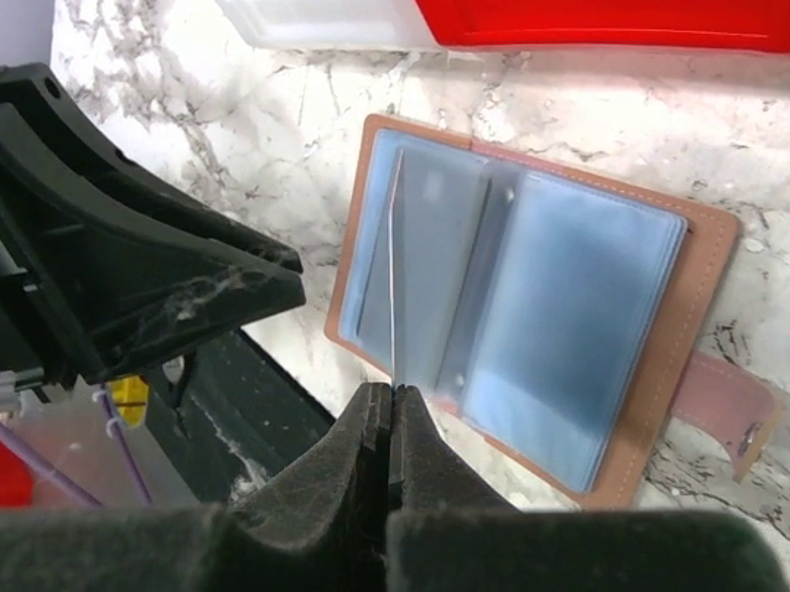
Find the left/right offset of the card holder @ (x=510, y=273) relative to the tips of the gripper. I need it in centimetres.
right: 3.8 centimetres
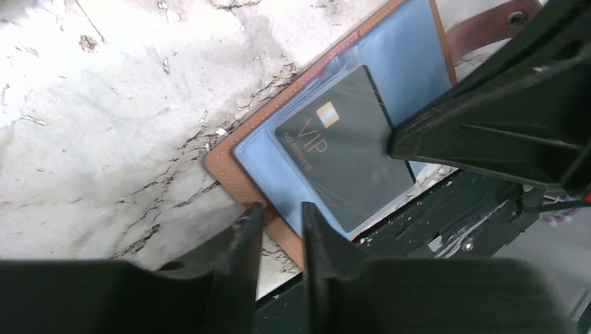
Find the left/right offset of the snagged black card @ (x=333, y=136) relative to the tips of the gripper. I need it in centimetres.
right: 2.6 centimetres
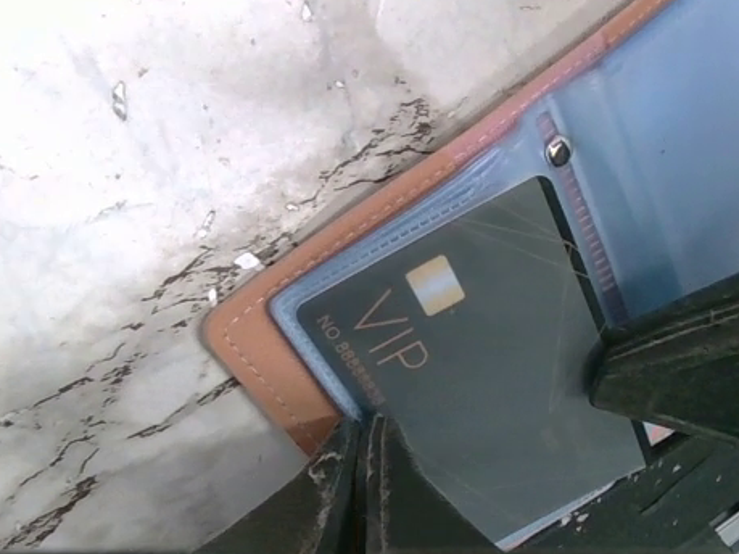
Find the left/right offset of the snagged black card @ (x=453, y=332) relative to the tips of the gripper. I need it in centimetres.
right: 1.8 centimetres
